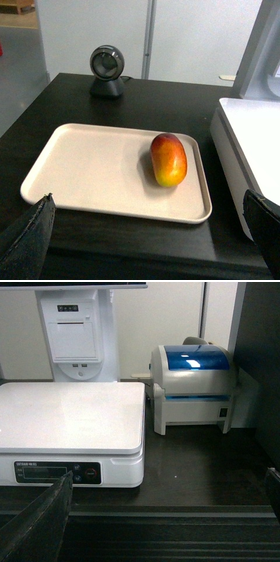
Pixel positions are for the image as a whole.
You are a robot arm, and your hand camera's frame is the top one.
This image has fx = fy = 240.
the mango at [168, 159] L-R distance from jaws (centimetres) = right: 6.0
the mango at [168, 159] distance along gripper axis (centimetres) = 24.1
